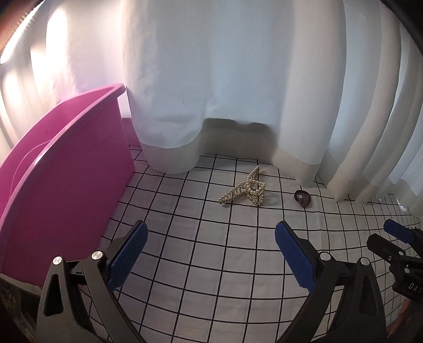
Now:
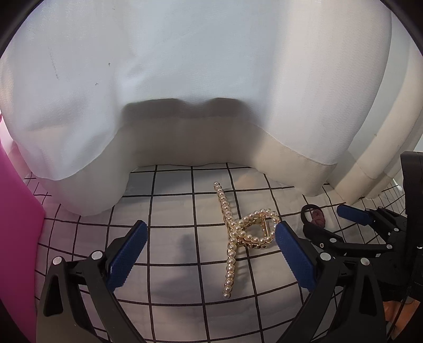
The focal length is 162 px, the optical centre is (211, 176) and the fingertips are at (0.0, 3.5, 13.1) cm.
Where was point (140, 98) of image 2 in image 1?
[214, 116]
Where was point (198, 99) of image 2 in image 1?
[244, 122]
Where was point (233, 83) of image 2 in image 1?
[262, 115]
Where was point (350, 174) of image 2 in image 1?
[335, 177]
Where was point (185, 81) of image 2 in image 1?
[238, 112]
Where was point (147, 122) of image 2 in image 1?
[216, 129]
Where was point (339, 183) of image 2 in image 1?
[329, 183]
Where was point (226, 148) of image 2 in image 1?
[256, 150]
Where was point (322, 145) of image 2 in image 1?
[304, 152]
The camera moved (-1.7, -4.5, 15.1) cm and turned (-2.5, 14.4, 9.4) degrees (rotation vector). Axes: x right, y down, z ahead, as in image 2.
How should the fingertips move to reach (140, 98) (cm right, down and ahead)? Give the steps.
Match in image 1: (214, 116)
Lens distortion: too large to triangulate
Depth ~ 14.1 cm
Right of the camera ~ -7.3 cm
Down from the camera ~ -8.0 cm
Offset = (right, down, depth) - fingertips = (-7.3, -8.0, 14.1) - (0.0, 3.5, 13.1) = (-7.3, -11.5, 1.0) cm
Between the fingers? no
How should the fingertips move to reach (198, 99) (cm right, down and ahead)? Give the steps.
Match in image 1: (244, 122)
Lens distortion: small
Without the rotation = (244, 122) rotated by (2.5, -14.4, -9.4) degrees = (193, 113)
Parallax in y = 113 - 99 = 14 px
Pixels from centre = 113 - 176 = -63 px
Depth = (focal length * move down - pixels from centre * move ahead) / parallax = (162 * (-4.5) - (-63) * 15.1) / 14 = (-729 - (-951.3)) / 14 = 222.3 / 14 = 15.9 cm
Right of the camera ~ -1.4 cm
Down from the camera ~ -8.2 cm
Offset = (right, down, depth) - fingertips = (-1.4, -8.2, 15.9) - (0.0, 3.5, 13.1) = (-1.4, -11.7, 2.8) cm
Between the fingers? no
